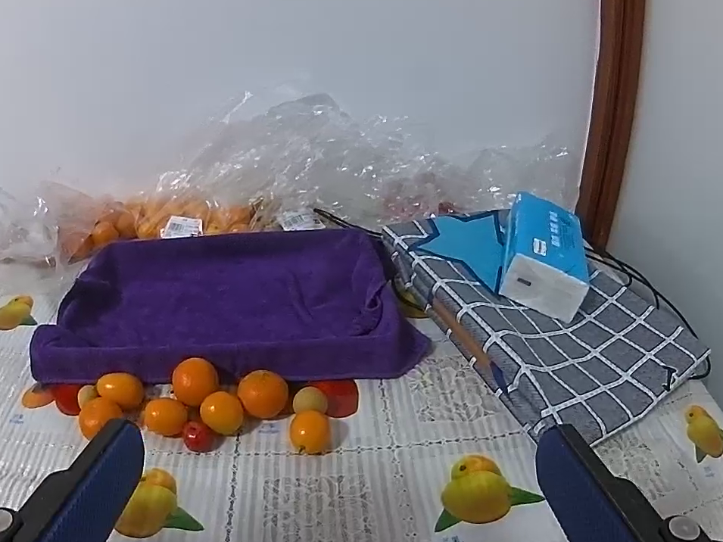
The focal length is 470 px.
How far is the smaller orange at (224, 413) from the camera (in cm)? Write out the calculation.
True size: about 3.6 cm
Edge pixels: (207, 396), (239, 428)
Apparent size = sqrt((239 - 207)^2 + (428 - 396)^2) = 45 px
Depth = focal length * true size / apparent size = 470 * 3.6 / 45 = 37.6 cm
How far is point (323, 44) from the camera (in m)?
0.586
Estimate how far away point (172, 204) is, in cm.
63.1
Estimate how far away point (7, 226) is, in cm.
46.9
